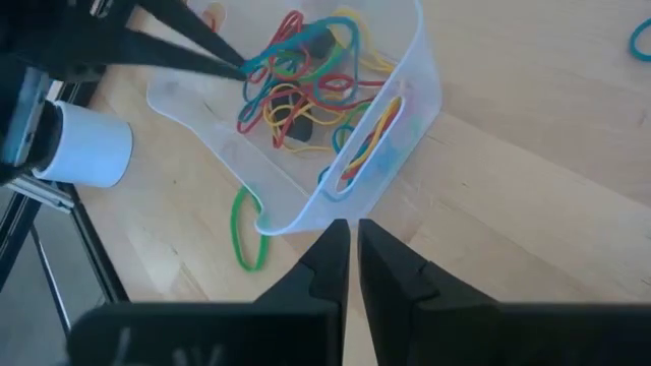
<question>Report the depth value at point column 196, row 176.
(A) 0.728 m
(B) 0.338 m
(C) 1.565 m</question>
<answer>(B)</answer>
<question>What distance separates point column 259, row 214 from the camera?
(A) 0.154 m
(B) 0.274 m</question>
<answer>(B)</answer>
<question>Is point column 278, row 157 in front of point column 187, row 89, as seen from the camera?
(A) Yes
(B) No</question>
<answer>(A)</answer>
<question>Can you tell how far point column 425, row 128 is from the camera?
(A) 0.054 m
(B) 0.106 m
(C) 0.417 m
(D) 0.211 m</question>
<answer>(D)</answer>
